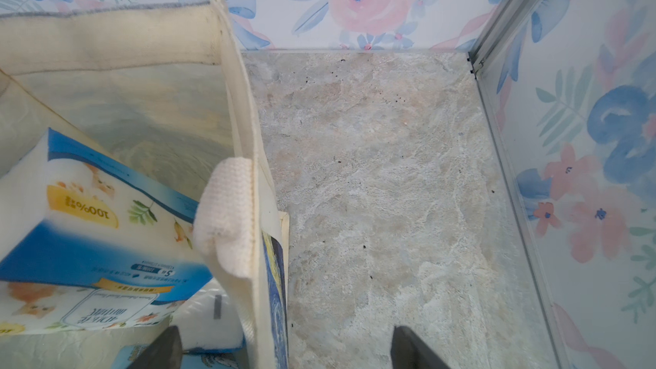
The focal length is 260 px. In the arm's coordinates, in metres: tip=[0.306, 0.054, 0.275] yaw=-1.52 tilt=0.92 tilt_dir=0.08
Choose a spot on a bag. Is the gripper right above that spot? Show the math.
Bag: pixel (134, 80)
Going straight down, the gripper lands at: (301, 331)
Offset right in the picture ≈ -0.100 m
Offset up in the picture ≈ 0.132 m
Picture right, in the arm's axes = (cos(yaw), sin(yaw)) = (cos(-1.52), sin(-1.52)) = (0.051, -0.999)
Picture up, in the arm's axes = (-sin(yaw), cos(yaw)) = (0.999, 0.051)
Move = offset right * picture right + offset up * picture up = -0.100 * (0.051, -0.999) + 0.132 * (0.999, 0.051) = (0.127, 0.107) m
Goal = tip + move = (0.306, 0.054) + (0.127, 0.107) = (0.433, 0.161) m
Length of the move = sqrt(0.127^2 + 0.107^2) = 0.166 m
Lined up (within 0.02 m)? 0.166 >= 0.02, so no
